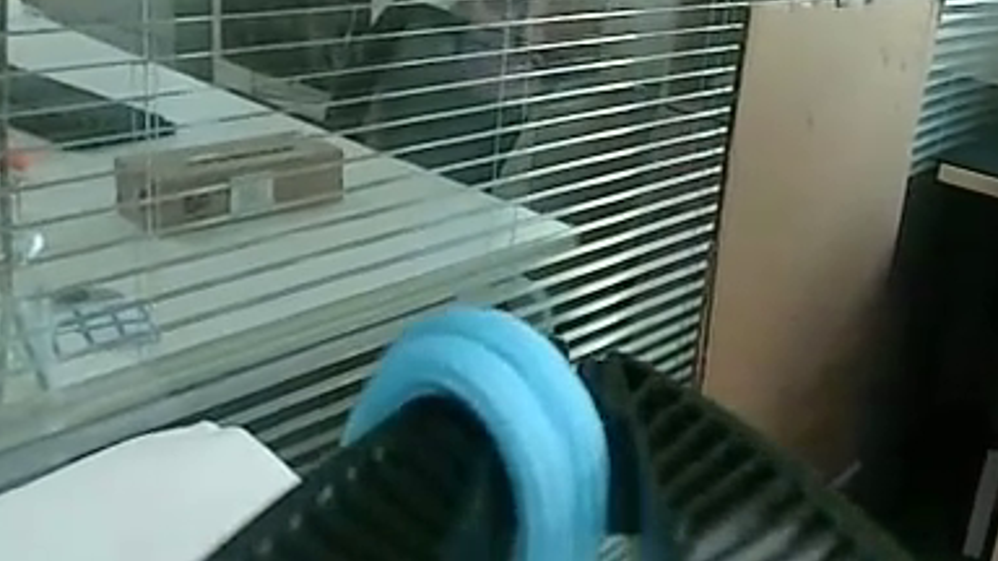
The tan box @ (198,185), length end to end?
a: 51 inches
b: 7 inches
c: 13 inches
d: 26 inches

b

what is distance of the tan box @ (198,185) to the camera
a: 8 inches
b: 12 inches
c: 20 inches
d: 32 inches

d

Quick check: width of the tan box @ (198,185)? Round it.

2 inches

